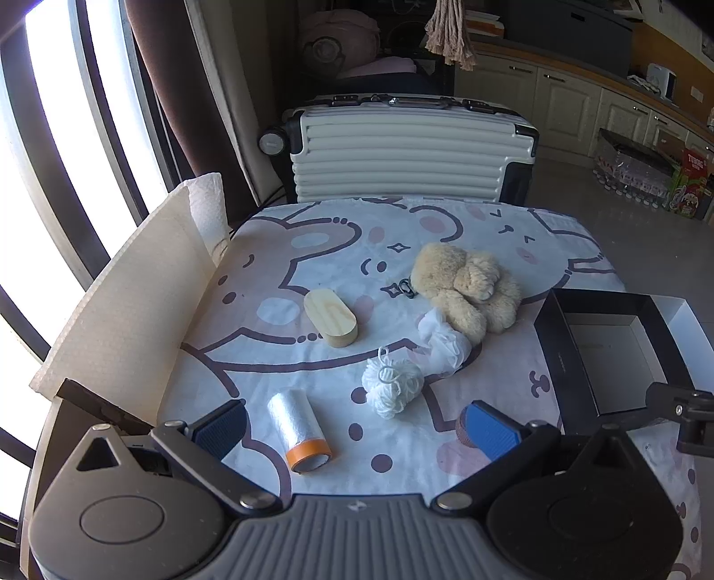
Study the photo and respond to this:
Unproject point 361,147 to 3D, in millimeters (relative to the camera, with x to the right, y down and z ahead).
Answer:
(9, -333, 553)

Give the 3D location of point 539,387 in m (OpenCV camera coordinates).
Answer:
(0.222, 0.073, 0.358)

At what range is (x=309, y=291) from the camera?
1.481 ft

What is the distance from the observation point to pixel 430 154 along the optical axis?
0.557 metres

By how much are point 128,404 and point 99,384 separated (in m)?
0.054

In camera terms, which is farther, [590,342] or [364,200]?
[364,200]

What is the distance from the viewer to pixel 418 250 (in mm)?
527

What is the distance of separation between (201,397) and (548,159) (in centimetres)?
165.6

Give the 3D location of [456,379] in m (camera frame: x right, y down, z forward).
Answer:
(0.117, 0.060, 0.375)

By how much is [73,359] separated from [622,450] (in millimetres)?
449

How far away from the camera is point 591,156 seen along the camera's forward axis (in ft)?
3.806

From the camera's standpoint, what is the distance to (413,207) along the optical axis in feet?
1.976

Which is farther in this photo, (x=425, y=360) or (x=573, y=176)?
(x=573, y=176)

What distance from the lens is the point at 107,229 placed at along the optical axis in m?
0.404

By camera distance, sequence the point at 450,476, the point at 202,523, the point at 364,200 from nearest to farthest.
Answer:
1. the point at 202,523
2. the point at 450,476
3. the point at 364,200

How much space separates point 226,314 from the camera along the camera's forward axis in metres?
0.473

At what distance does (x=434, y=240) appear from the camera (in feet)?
1.788

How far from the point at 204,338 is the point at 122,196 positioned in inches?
11.83

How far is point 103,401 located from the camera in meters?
0.296

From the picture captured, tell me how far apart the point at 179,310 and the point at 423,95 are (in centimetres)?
65.2

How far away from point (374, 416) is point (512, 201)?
0.549 metres

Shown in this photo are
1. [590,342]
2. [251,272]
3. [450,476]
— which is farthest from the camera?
[251,272]

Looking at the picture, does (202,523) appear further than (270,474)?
No
